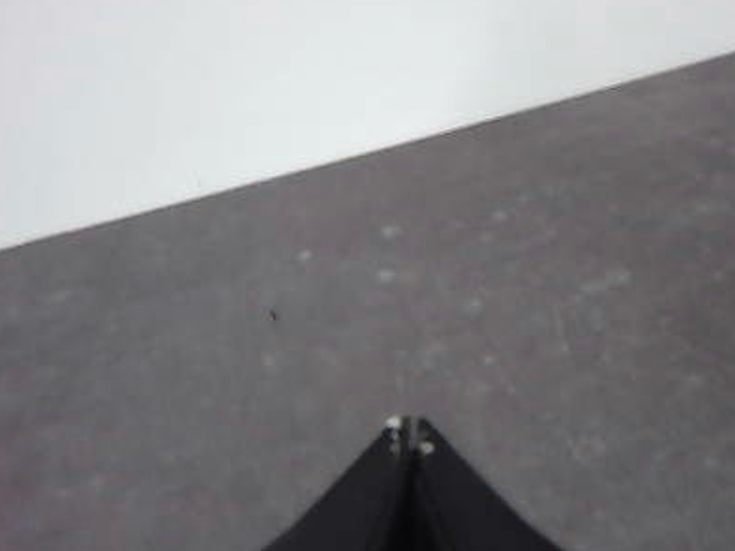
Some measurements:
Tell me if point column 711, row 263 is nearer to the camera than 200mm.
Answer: no
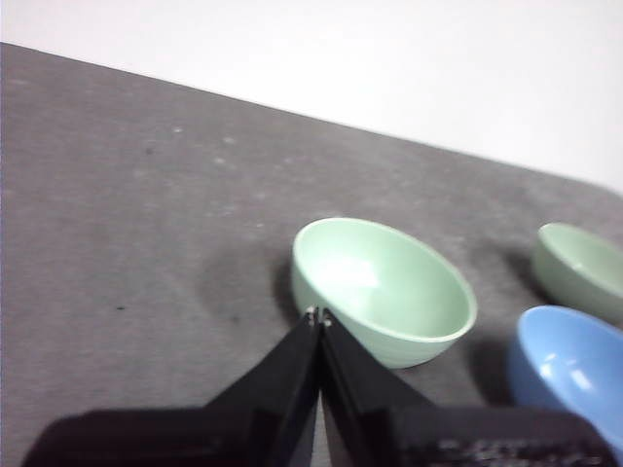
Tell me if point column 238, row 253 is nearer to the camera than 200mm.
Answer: no
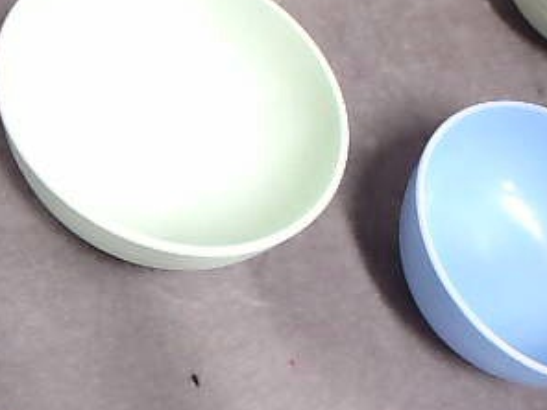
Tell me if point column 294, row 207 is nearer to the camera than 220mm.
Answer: no
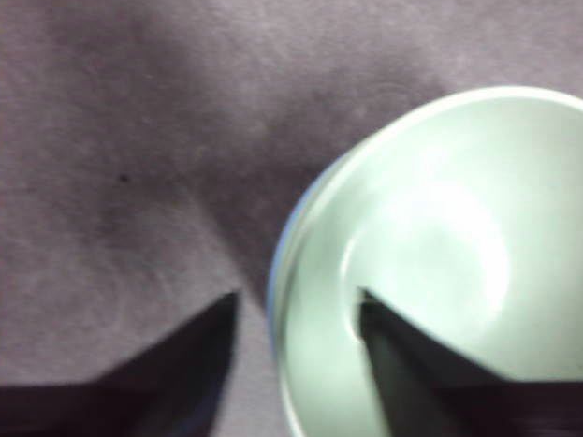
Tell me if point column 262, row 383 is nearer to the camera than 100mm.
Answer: no
